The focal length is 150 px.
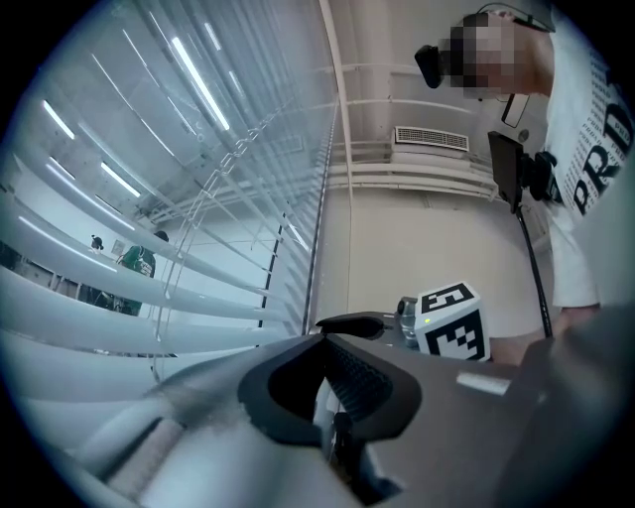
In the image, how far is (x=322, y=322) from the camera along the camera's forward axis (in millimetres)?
196

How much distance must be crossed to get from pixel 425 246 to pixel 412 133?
134.6cm

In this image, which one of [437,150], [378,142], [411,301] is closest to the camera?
[411,301]

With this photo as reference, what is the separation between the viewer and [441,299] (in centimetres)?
12.2

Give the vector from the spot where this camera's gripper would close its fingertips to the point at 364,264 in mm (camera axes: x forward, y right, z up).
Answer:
(1555, 503, -45)

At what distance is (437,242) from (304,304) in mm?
2103

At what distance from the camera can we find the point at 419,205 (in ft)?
6.281

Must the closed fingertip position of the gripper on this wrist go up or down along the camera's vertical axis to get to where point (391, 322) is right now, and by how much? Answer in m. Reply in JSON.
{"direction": "down", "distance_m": 0.031}

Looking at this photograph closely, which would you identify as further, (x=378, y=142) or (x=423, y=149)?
(x=378, y=142)

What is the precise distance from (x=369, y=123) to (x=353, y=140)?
1.142 ft

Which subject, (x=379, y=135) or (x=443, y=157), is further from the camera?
(x=379, y=135)

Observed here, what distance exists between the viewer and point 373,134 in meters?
1.724

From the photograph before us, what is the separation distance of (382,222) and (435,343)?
1996 mm

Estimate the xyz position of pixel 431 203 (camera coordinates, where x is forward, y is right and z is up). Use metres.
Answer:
(1.899, 1.687, 0.790)

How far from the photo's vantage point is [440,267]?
149.6cm

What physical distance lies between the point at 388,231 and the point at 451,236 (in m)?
0.917

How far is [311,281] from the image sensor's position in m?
0.204

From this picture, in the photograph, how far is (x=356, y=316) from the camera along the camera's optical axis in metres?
0.203

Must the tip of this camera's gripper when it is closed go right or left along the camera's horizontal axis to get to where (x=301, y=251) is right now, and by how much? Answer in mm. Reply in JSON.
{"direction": "left", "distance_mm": 36}

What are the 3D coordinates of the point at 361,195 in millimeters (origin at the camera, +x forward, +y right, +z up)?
(2149, 638, 916)

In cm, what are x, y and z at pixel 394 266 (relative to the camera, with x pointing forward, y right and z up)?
(160.1, 85.0, -12.1)

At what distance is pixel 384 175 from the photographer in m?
1.657

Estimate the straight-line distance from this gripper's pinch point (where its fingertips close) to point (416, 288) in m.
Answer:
1.735

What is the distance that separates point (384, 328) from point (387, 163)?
2358 mm

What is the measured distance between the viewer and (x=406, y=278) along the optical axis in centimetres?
152.3

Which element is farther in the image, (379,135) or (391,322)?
(379,135)

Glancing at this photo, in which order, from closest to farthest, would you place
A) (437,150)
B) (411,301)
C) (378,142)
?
(411,301) → (437,150) → (378,142)
